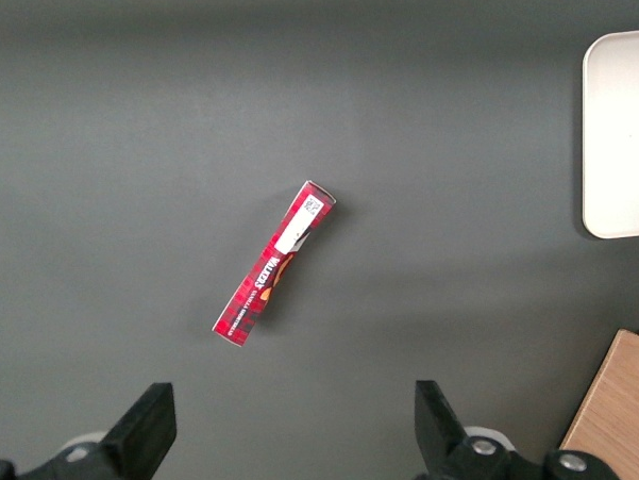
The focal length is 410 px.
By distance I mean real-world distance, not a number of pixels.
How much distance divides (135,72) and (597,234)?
25.67 inches

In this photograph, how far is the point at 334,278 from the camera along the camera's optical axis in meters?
0.571

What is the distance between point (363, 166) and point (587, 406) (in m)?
0.470

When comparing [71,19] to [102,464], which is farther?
[71,19]

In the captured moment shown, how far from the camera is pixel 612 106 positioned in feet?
1.772

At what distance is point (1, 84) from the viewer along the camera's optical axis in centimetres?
53.7

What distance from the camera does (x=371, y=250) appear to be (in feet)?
1.857

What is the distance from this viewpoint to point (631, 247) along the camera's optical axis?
571mm

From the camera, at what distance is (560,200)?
0.557 meters

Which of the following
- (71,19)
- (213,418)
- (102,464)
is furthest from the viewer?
(213,418)

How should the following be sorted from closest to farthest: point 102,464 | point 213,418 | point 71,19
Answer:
point 102,464, point 71,19, point 213,418

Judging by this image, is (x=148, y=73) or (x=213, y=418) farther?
(x=213, y=418)

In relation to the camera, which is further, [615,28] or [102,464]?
[615,28]

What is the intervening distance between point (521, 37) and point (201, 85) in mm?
413

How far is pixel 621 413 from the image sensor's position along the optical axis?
1.769 ft

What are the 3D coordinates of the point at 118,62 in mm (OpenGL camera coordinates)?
(-258, 227, -534)

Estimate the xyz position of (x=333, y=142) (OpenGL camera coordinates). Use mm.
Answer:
(18, 128, -546)

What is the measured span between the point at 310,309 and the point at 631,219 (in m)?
0.457

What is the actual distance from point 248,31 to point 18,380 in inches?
23.10

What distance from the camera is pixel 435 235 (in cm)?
56.2

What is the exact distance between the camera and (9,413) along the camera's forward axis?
0.602 m

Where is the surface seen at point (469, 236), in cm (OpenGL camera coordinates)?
(20.5, 0.4, -56.2)

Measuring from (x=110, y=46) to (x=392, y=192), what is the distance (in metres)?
0.409
